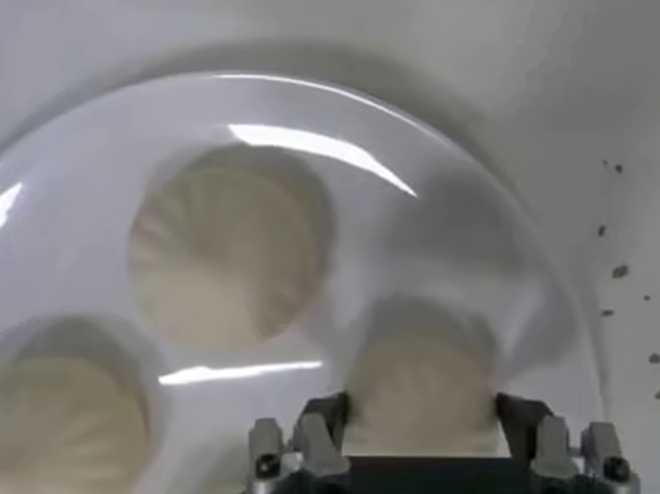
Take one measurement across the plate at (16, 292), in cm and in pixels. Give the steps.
True span ≈ 18.1 cm
Opposite edges: (113, 91), (240, 470)
Span in the image = sqrt((240 - 113)^2 + (470 - 91)^2) = 400 px
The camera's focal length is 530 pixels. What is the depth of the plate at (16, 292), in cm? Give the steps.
Depth = focal length * true span / span in the image = 530 * 18.1 / 400 = 24.0 cm
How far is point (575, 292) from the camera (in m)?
0.26
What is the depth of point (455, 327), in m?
0.25
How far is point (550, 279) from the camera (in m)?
0.24
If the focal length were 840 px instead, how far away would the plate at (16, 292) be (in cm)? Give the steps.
Depth = focal length * true span / span in the image = 840 * 18.1 / 400 = 38.0 cm
